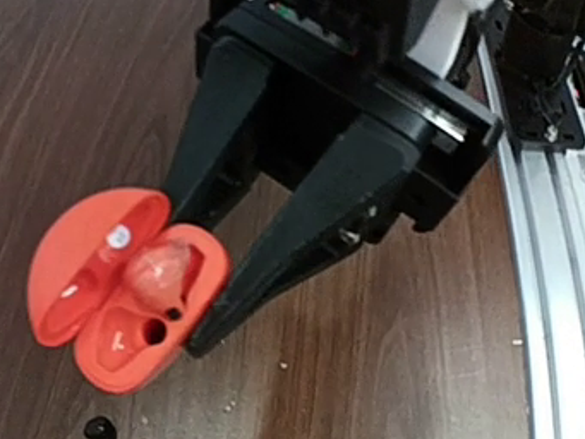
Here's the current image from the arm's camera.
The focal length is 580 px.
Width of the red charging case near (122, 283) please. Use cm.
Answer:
4.3
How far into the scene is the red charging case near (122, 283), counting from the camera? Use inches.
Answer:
5.6
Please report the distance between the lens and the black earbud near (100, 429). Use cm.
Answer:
30.8
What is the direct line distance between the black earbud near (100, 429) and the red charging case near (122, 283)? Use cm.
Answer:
21.5
